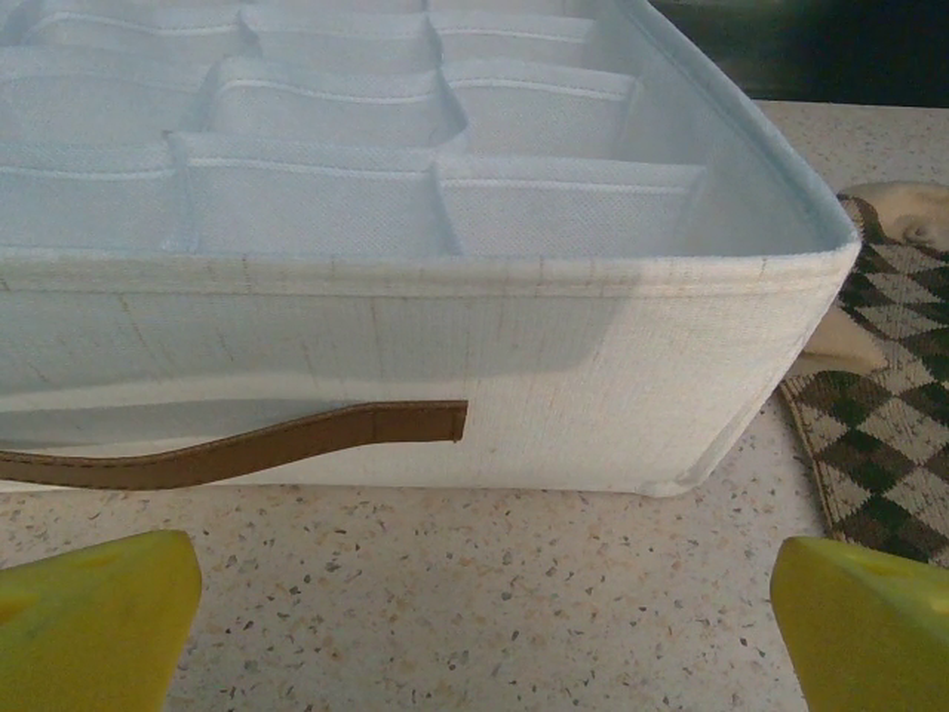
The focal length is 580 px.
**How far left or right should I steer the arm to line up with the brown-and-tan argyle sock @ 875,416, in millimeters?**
right 147 millimeters

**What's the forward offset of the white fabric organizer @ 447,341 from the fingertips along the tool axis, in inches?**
1.8 inches

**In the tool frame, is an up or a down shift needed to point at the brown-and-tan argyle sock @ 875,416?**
down

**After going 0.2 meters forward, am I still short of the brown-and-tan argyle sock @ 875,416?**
no

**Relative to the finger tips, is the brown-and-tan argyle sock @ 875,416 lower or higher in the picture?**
higher

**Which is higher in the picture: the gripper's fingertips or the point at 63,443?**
the point at 63,443

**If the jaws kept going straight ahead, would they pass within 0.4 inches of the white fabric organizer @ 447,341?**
no

